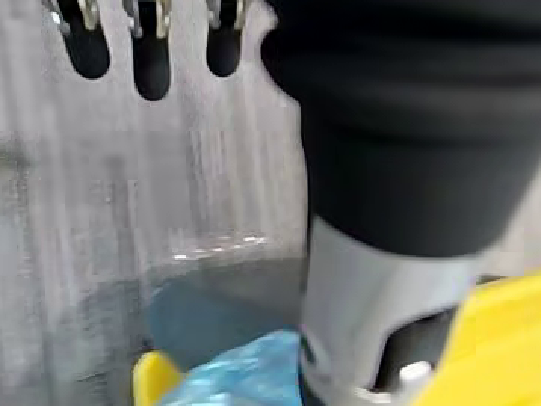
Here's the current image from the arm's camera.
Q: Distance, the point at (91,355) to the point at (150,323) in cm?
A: The point at (91,355) and the point at (150,323) are 8.3 cm apart.
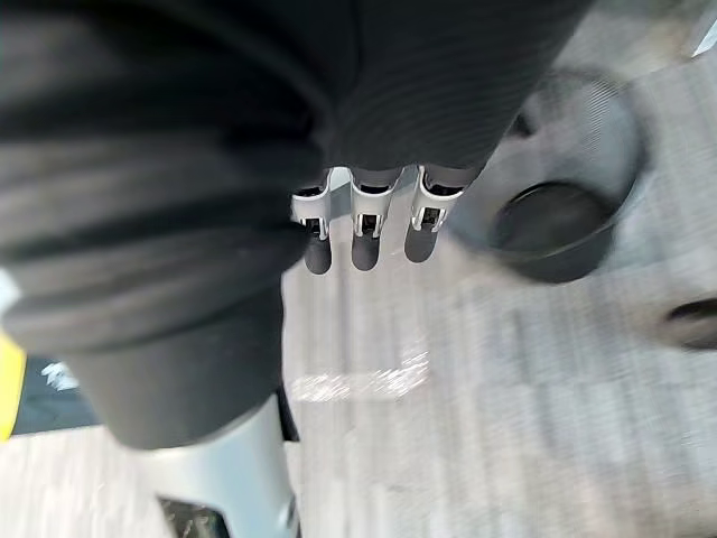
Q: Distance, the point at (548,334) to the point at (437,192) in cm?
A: The point at (548,334) and the point at (437,192) are 50.8 cm apart.
